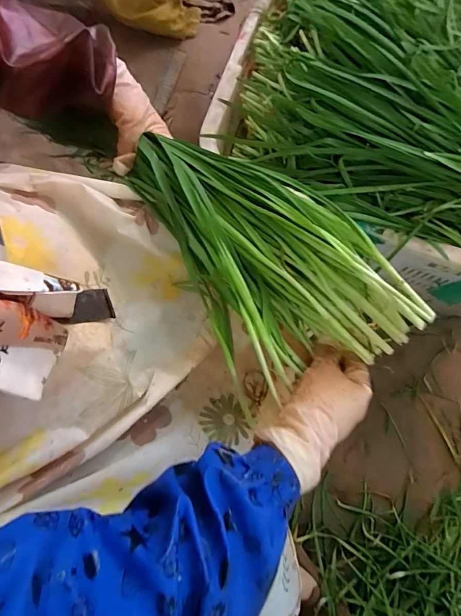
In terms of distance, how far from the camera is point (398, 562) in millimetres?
760

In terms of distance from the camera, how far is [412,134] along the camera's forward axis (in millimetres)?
487

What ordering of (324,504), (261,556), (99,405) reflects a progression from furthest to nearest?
(324,504) > (99,405) > (261,556)

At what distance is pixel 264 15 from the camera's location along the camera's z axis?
597 millimetres

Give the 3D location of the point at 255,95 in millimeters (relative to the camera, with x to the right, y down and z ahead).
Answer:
(36, -309, 568)

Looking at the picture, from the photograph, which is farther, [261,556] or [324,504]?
[324,504]

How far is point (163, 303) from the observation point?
445mm

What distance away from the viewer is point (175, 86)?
0.983 m

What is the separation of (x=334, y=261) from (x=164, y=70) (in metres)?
0.878

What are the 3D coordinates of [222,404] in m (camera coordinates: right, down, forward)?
(-0.009, 0.112, 0.467)

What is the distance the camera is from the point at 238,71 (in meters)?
0.573

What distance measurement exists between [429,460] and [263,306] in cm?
63.4

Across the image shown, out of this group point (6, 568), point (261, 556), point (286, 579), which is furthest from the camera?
point (286, 579)

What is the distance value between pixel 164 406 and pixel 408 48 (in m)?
0.530

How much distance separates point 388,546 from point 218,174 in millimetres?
776

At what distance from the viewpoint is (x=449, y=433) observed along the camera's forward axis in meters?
0.823

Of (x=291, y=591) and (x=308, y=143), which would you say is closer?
(x=308, y=143)

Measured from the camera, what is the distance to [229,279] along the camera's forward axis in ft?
1.224

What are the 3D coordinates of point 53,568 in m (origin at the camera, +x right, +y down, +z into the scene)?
(-0.095, 0.139, 0.215)

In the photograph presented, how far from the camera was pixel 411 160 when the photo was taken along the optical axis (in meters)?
0.494

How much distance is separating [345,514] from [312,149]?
0.686m

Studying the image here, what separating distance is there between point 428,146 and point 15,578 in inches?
22.18

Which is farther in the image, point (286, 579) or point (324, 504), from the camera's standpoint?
point (324, 504)
